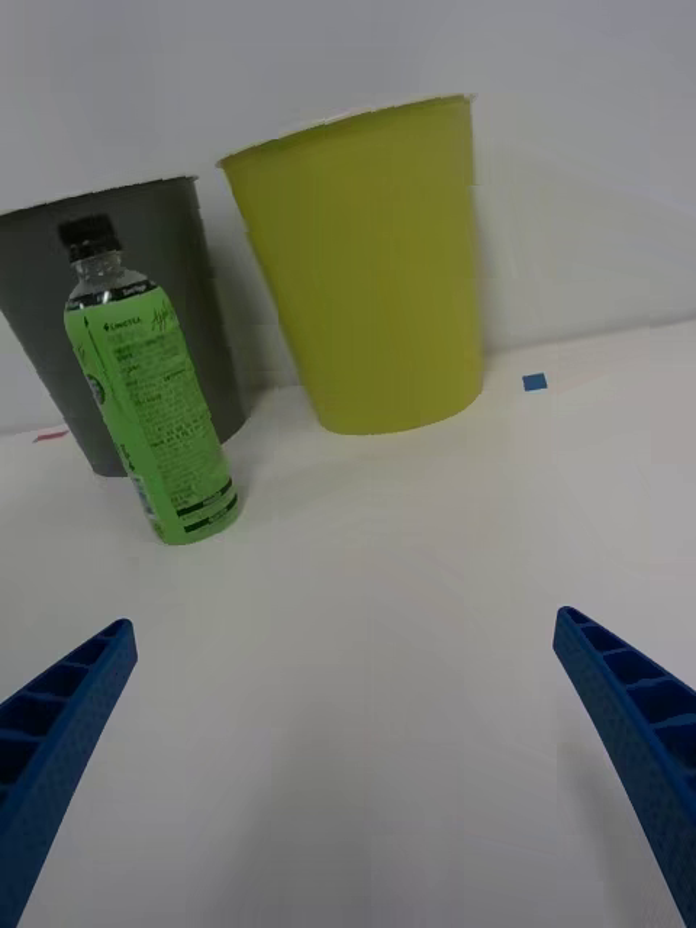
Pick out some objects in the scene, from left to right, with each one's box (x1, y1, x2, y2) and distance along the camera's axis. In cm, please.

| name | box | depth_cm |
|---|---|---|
| dark gray bin | [0, 177, 244, 476] | 44.3 |
| green bottle | [58, 215, 238, 544] | 32.4 |
| yellow bin | [220, 96, 483, 434] | 39.7 |

